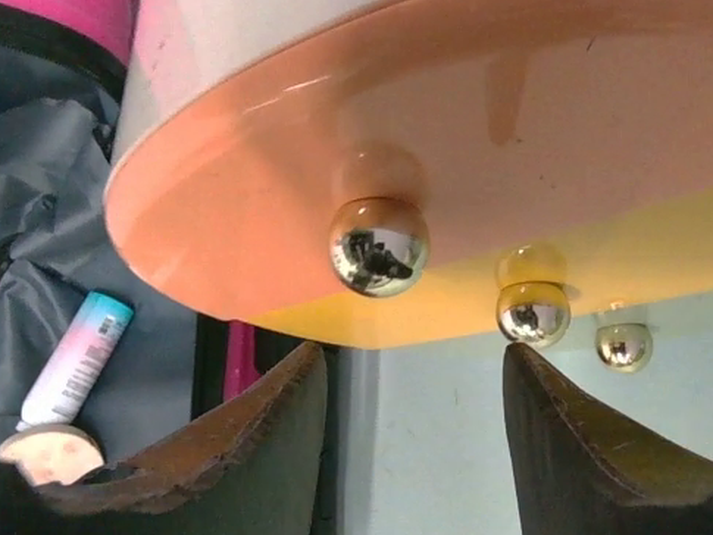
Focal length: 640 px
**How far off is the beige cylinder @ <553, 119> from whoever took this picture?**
Estimated at 109 millimeters.

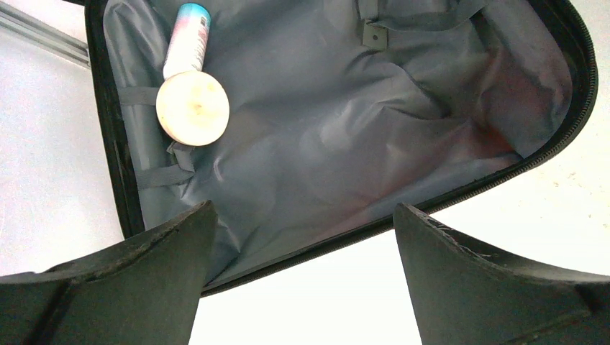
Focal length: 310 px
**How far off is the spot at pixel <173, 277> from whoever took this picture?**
Estimated at 103 millimeters.

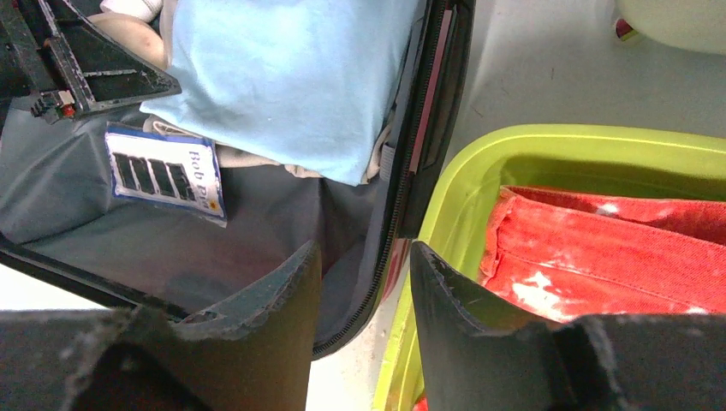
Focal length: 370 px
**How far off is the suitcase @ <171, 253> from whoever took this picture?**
Estimated at 326 millimeters.

